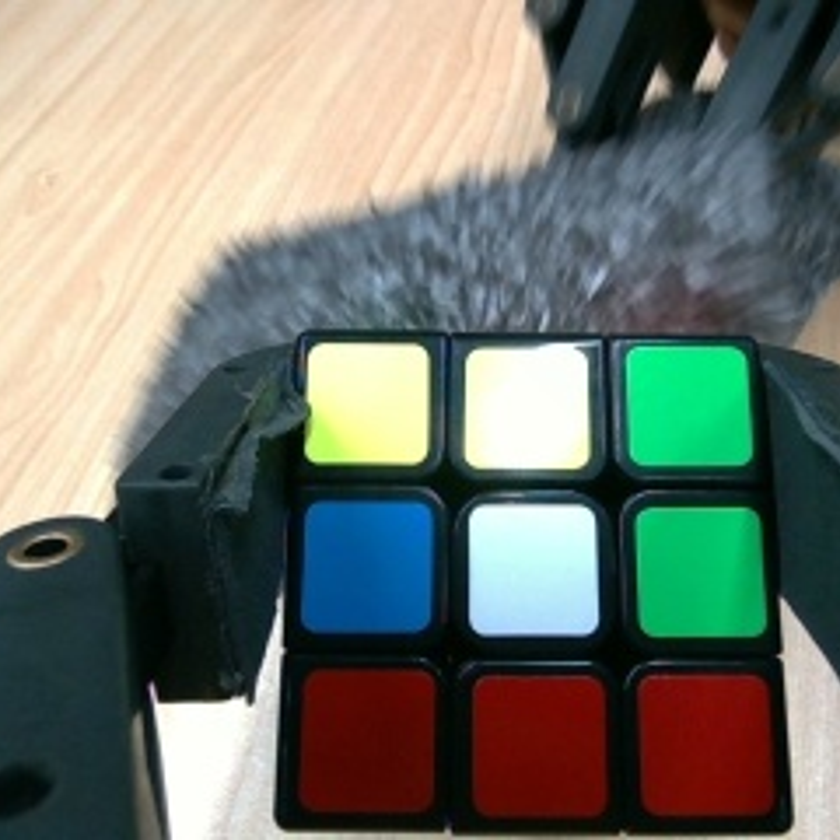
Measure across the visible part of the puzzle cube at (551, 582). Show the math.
True span ≈ 5.6 cm
Edge pixels: (285, 582), (775, 582)
Span in pixels = 775 - 285 = 490 px
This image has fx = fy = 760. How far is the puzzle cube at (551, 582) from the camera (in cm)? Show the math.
Depth = focal length · true span / span in pixels = 760 · 5.6 / 490 = 8.7 cm
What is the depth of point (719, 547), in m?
0.09
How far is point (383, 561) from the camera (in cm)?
8.7
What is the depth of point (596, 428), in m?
0.09
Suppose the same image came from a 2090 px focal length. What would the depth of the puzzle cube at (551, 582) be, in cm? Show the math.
Depth = focal length · true span / span in pixels = 2090 · 5.6 / 490 = 23.9 cm
